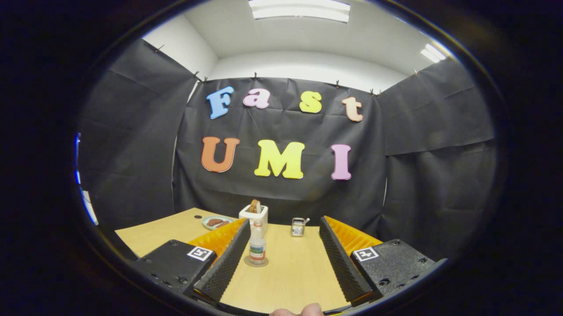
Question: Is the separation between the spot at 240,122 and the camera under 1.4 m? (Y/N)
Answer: Y

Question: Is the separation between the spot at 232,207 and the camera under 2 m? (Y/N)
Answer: Y

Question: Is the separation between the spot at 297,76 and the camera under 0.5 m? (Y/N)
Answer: N

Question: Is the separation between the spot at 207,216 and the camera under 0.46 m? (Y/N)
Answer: N

